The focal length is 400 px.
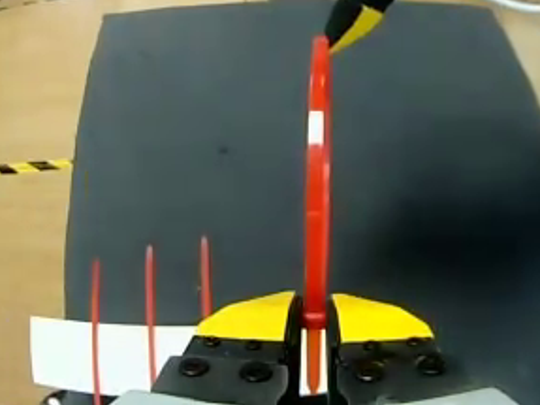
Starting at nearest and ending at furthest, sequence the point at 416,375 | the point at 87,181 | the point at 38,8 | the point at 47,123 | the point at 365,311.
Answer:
the point at 416,375
the point at 365,311
the point at 87,181
the point at 47,123
the point at 38,8

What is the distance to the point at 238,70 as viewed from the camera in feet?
1.711

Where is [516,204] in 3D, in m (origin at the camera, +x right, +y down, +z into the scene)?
(0.323, 0.015, 0.459)

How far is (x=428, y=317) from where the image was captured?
1.360ft

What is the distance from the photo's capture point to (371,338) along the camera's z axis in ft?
0.271

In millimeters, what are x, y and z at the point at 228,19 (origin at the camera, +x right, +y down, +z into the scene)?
(-68, -271, 553)

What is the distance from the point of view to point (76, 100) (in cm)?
141.2

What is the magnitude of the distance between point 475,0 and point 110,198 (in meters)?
2.014

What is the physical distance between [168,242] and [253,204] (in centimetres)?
10.7

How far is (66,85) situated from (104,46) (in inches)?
43.05

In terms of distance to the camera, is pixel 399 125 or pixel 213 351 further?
pixel 399 125

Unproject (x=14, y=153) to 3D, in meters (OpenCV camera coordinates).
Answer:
(-1.008, -0.136, 1.326)

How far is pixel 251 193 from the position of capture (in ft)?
1.522

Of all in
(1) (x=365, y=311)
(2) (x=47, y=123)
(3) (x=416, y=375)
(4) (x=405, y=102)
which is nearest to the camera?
(3) (x=416, y=375)

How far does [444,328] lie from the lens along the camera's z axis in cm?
41.0

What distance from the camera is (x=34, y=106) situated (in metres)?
1.400

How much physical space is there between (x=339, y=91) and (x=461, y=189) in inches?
8.20

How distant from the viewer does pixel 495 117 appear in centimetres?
50.3

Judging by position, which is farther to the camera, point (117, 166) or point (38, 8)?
point (38, 8)

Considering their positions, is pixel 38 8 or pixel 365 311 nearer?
pixel 365 311

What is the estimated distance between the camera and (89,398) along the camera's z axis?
380mm

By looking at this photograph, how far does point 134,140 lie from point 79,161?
0.079 m

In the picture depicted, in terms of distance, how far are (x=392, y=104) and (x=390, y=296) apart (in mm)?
255
